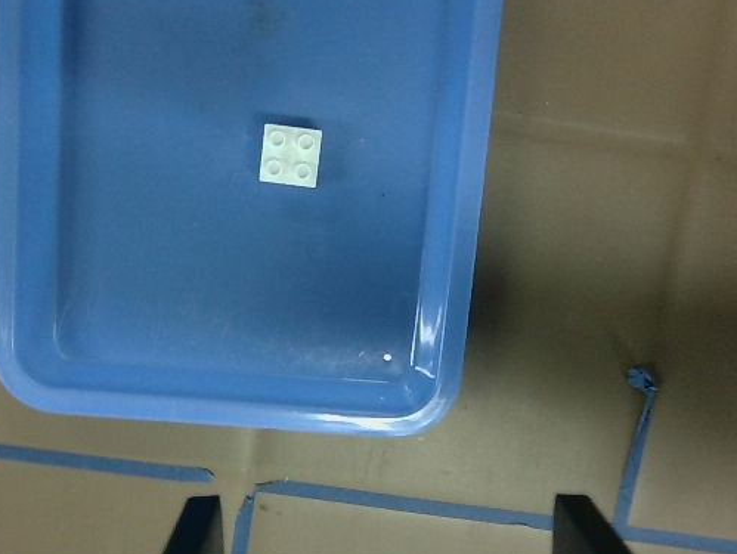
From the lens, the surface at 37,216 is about 38.9cm away.
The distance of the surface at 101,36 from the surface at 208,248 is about 14.1cm.
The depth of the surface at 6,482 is 44.3cm.
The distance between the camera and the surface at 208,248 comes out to 42.3cm.
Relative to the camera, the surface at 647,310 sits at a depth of 44.5cm.
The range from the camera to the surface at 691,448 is 46.2cm.
